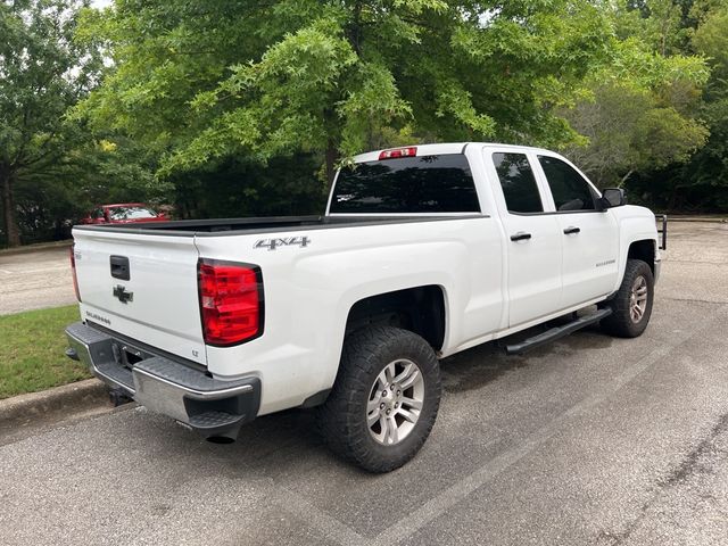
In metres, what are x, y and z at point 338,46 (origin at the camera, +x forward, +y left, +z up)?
(4.81, 0.23, 2.01)

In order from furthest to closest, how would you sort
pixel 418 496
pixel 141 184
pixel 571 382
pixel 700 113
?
pixel 700 113 > pixel 141 184 > pixel 571 382 > pixel 418 496

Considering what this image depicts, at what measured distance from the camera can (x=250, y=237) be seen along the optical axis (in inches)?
102

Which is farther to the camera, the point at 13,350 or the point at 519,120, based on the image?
the point at 519,120

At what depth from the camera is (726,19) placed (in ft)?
83.9

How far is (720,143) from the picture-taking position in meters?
25.5

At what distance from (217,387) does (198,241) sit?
27.2 inches

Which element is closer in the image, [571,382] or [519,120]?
[571,382]

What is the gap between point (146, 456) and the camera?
347cm

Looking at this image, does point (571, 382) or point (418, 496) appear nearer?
point (418, 496)

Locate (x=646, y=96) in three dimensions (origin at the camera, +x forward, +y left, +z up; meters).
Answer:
(21.55, -11.21, 7.02)

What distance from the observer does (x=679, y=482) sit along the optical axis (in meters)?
3.01

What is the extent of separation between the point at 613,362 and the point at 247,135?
411 cm

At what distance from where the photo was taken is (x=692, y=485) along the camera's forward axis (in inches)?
118

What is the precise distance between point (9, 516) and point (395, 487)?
2063mm

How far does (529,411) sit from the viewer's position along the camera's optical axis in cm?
402

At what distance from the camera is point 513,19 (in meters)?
5.91

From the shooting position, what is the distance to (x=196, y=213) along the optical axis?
63.1 feet

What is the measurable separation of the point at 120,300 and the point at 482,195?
8.37 feet

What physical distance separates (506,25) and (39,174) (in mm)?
24561

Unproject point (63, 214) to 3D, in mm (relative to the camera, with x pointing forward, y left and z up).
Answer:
(25359, 14046, 2735)

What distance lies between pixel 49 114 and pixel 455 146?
67.9 feet

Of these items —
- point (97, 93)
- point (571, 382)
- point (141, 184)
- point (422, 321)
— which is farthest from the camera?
point (141, 184)
